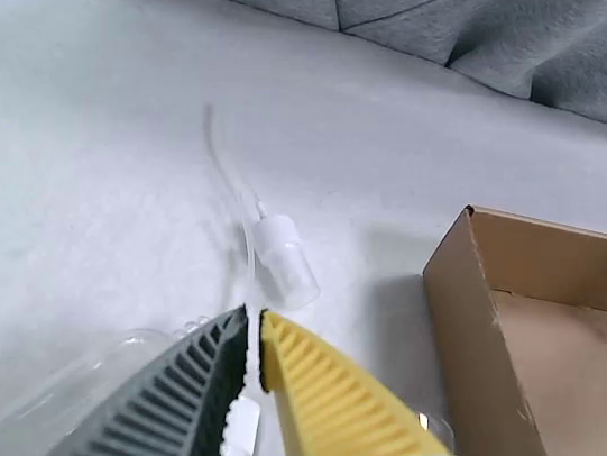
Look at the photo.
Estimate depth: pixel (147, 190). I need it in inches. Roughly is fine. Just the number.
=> 11
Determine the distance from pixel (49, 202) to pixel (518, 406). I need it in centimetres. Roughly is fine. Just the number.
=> 23
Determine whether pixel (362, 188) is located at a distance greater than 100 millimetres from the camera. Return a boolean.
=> True
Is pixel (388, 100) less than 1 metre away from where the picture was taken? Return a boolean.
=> True
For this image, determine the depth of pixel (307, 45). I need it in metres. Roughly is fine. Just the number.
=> 0.44
